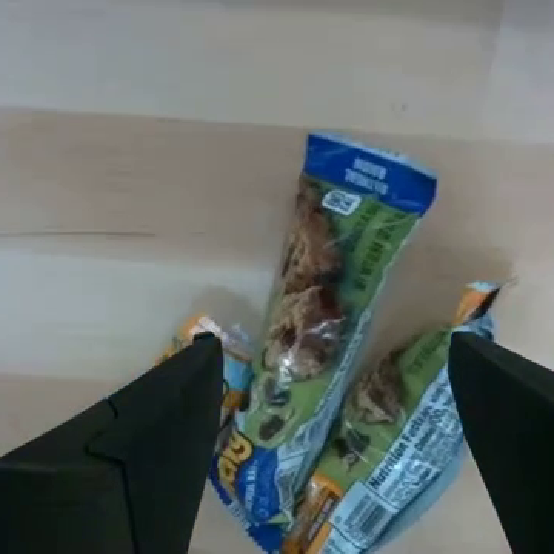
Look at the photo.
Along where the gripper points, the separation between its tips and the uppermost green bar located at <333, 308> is 28 mm.
